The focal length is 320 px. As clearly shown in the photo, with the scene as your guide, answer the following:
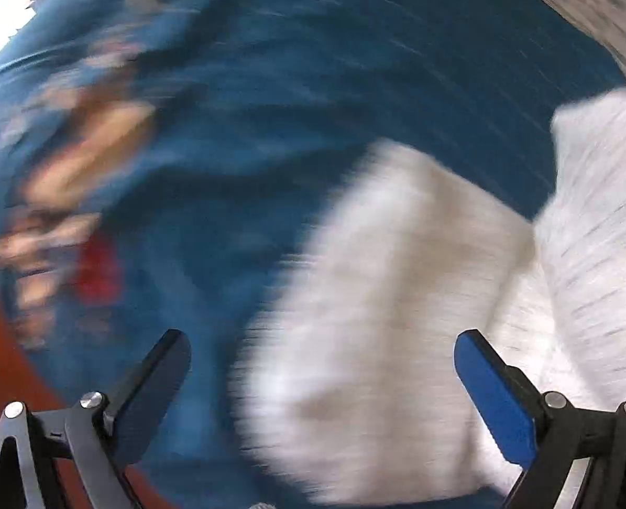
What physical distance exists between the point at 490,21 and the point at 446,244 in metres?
0.332

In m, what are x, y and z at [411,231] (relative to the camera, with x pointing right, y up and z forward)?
(0.075, 0.017, 0.240)

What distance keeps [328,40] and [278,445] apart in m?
0.349

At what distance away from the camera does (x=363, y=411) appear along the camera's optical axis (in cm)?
20.5

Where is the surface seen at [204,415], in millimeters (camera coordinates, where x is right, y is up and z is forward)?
(-77, -115, 201)

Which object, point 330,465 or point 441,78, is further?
point 441,78

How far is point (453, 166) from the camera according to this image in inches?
10.31

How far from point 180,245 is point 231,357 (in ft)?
0.292

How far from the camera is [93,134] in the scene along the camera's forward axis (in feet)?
0.724

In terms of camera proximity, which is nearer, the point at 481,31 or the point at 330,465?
the point at 330,465

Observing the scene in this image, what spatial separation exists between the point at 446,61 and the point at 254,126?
0.218 metres

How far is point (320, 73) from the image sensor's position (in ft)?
0.856

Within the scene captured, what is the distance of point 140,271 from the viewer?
221 mm

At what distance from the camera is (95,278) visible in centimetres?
21.4

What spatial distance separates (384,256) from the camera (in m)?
0.234

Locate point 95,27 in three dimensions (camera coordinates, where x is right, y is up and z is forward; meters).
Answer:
(-0.248, 0.247, 0.232)

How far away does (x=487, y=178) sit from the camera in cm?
26.3

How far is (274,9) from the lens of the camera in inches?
10.36

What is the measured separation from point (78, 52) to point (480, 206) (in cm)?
43.7

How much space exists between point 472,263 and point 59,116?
0.395 meters
